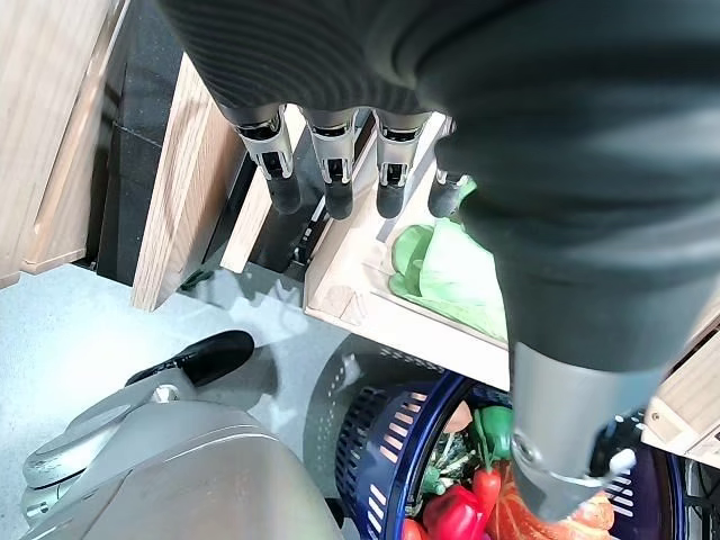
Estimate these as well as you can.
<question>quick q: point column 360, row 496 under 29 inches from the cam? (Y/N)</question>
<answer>Y</answer>
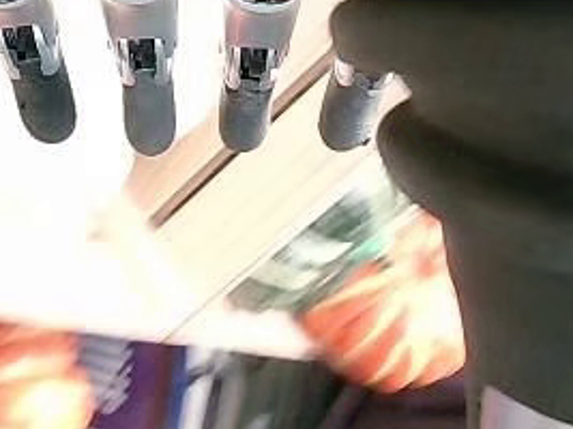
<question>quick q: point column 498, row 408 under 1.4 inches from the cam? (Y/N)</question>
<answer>N</answer>
